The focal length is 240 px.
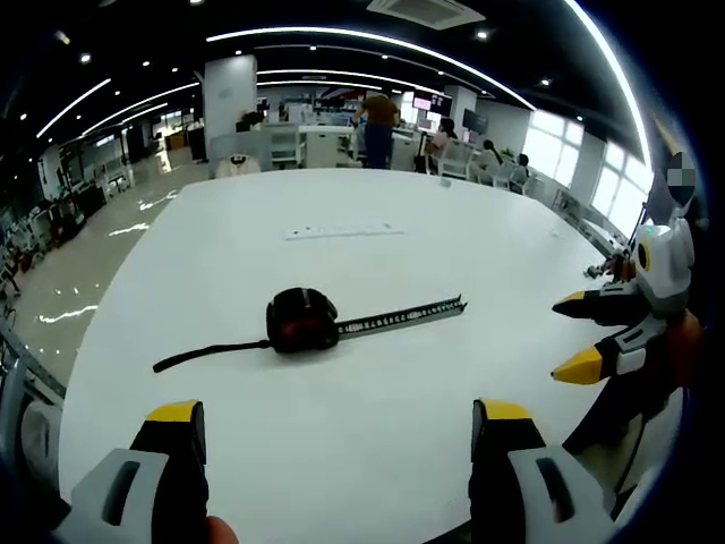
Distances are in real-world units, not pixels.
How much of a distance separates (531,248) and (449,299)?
1.709 ft

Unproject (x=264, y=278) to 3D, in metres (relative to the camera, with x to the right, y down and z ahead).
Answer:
(-0.149, -0.016, 0.412)

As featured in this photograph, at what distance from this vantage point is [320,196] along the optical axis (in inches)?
28.06

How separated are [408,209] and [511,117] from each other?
6.46 meters

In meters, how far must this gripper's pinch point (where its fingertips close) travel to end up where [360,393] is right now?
0.17

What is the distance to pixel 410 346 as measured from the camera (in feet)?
1.08

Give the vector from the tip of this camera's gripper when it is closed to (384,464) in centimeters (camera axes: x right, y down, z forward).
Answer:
(3.6, 13.3, 9.2)

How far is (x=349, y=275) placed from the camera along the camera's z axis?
43.5 centimetres

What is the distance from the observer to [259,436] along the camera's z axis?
8.59 inches

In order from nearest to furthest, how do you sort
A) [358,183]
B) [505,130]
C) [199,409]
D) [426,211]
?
[199,409] < [426,211] < [358,183] < [505,130]

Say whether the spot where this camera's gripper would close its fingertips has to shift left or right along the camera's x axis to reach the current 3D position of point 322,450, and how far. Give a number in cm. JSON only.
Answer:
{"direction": "left", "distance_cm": 3.1}

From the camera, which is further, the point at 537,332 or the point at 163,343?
the point at 537,332

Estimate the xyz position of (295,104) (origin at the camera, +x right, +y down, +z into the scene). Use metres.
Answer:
(-1.236, -4.281, 4.348)

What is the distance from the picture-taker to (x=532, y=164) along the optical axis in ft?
12.14

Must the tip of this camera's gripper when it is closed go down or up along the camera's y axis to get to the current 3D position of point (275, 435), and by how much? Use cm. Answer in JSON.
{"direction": "down", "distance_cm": 10.6}

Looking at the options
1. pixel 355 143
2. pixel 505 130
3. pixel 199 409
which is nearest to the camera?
pixel 199 409

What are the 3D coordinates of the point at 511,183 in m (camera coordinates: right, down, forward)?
(2.624, -1.673, 2.926)

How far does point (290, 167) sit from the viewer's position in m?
2.66

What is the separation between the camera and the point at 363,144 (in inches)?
110.15

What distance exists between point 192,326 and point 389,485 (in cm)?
34.6

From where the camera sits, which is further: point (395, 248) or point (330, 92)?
point (330, 92)

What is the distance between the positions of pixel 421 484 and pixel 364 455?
0.251ft

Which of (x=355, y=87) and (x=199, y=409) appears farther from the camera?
(x=355, y=87)

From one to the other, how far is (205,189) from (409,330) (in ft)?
2.87

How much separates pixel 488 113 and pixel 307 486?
24.968ft

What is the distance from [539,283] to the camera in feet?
1.60

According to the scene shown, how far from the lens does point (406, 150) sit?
296.2 cm
